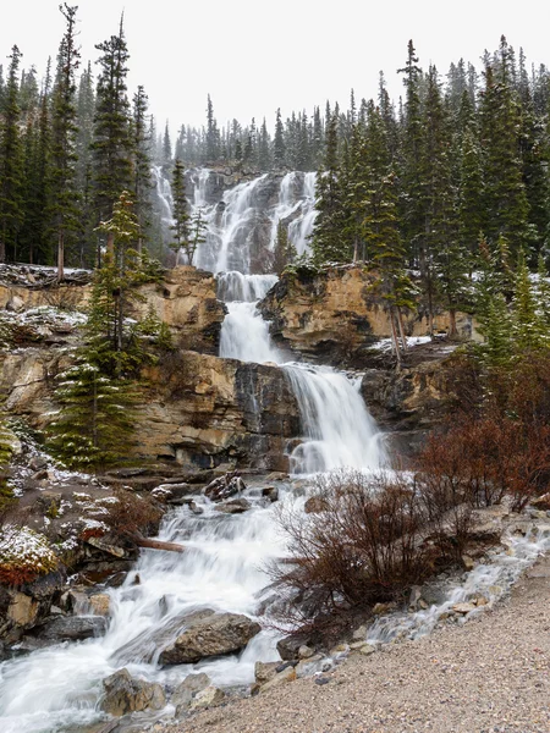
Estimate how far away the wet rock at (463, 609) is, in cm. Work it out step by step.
Opposite edges: (452, 611), (474, 606)
Real size ≈ 34.6 cm
Size in the image = √((474 − 452)² + (611 − 606)²) = 23 px
Focal length ≈ 440 px
Depth = focal length × real size ÷ size in the image = 440 × 34.6 ÷ 23 = 661.9 cm
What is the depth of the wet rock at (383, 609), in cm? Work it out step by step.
Opposite edges: (372, 609), (395, 608)
Real size ≈ 38.5 cm
Size in the image = √((395 − 372)² + (609 − 608)²) = 23 px
Depth = focal length × real size ÷ size in the image = 440 × 38.5 ÷ 23 = 736.5 cm
